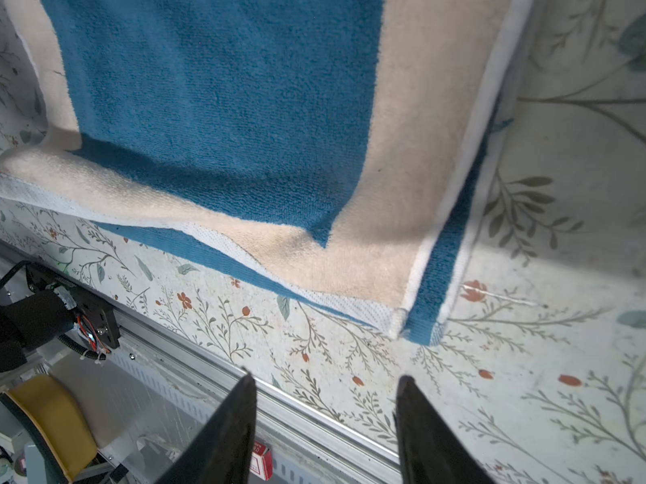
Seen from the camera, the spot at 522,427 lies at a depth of 15.5 cm.
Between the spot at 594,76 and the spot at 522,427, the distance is 16.6 cm.
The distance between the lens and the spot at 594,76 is 9.3 cm.
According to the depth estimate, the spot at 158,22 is 14.6 cm from the camera.
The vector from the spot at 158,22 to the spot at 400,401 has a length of 20.6 cm.
